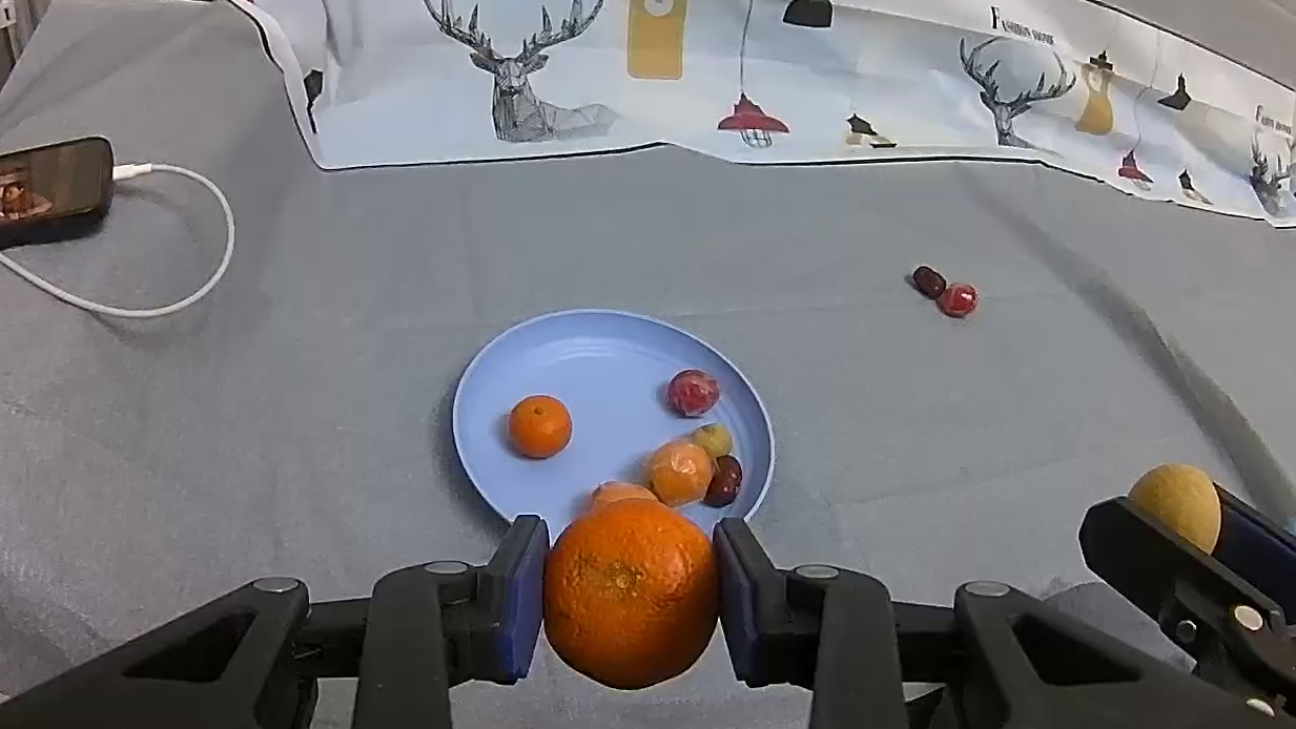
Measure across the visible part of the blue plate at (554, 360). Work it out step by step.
Actual size ≈ 19.9 cm
Edge pixels: (452, 423), (769, 419)
Apparent size = sqrt((769 - 452)^2 + (423 - 419)^2) = 317 px
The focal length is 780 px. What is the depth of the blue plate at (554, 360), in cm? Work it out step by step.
Depth = focal length * actual size / apparent size = 780 * 19.9 / 317 = 49.0 cm
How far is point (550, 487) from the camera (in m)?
0.452
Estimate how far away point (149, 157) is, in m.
0.377
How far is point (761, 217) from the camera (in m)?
0.691
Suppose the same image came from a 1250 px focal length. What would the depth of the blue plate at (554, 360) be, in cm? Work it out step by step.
Depth = focal length * actual size / apparent size = 1250 * 19.9 / 317 = 78.5 cm
